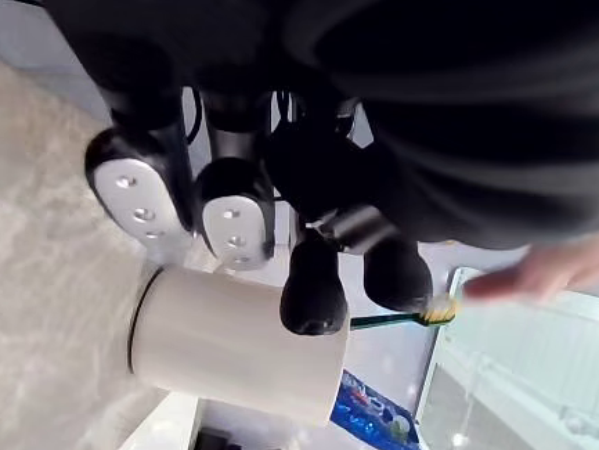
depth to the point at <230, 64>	7.4 centimeters
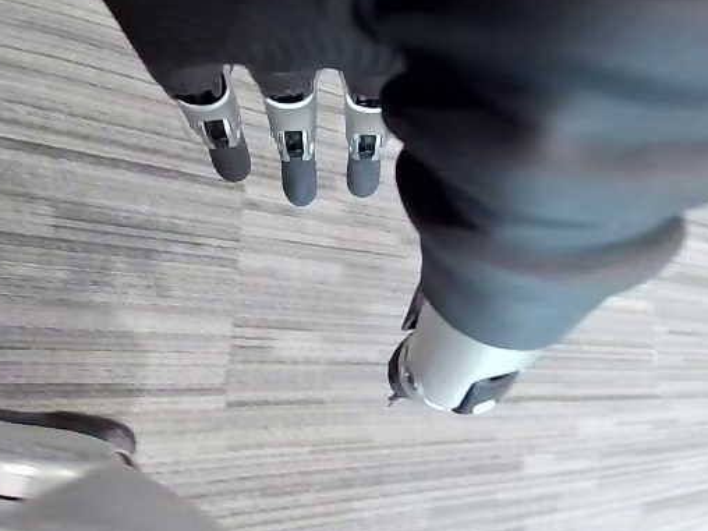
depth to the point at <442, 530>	69.9 centimeters
